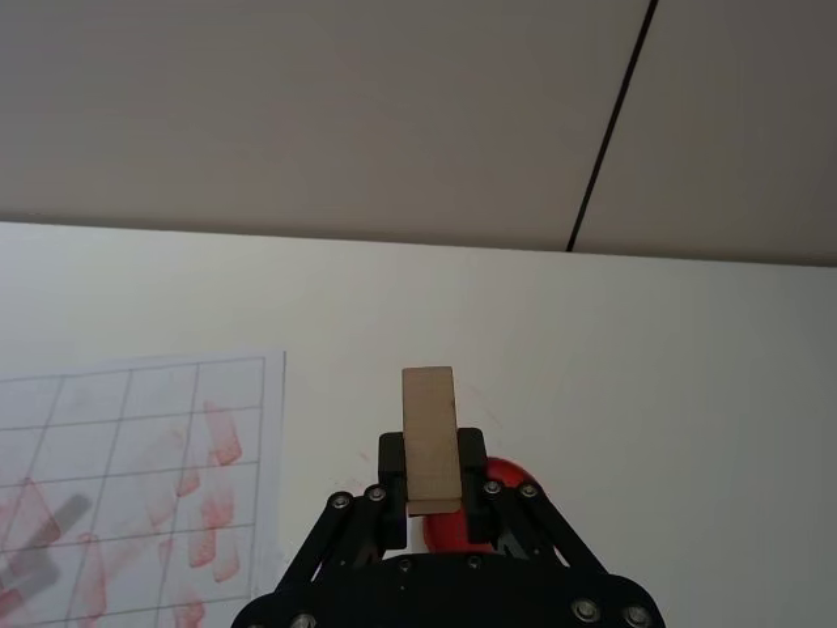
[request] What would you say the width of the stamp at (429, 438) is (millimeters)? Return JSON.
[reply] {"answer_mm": 17}
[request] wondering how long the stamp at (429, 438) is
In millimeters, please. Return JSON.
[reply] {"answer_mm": 49}
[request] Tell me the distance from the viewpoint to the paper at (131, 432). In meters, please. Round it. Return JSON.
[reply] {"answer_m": 0.29}
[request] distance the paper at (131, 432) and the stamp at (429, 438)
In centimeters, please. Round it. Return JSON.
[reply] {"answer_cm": 21}
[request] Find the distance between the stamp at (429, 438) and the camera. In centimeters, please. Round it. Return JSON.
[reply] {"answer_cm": 17}
